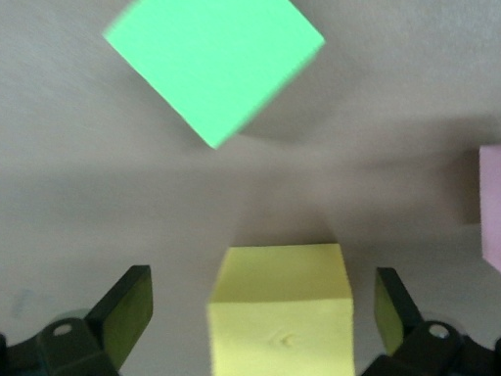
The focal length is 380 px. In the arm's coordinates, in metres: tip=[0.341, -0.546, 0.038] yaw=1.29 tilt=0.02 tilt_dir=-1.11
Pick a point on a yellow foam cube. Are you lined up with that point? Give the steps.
Yellow foam cube: pixel (280, 307)
Spot straight below the gripper: (263, 288)
Offset right in the picture ≈ 0.007 m
Offset up in the picture ≈ -0.004 m
Picture right, in the arm's axes = (cos(yaw), sin(yaw)) = (cos(1.29), sin(1.29)) = (0.277, 0.961)
Picture up, in the arm's axes = (-sin(yaw), cos(yaw)) = (-0.961, 0.277)
Move = offset right · picture right + offset up · picture up = 0.007 · (0.277, 0.961) + (-0.004) · (-0.961, 0.277) = (0.006, 0.006) m
New position = tip + move = (0.341, -0.546) + (0.006, 0.006) = (0.347, -0.540) m
Distance to move = √(0.006² + 0.006²) = 0.008 m
Lined up (within 0.02 m)? 0.008 < 0.02, so yes
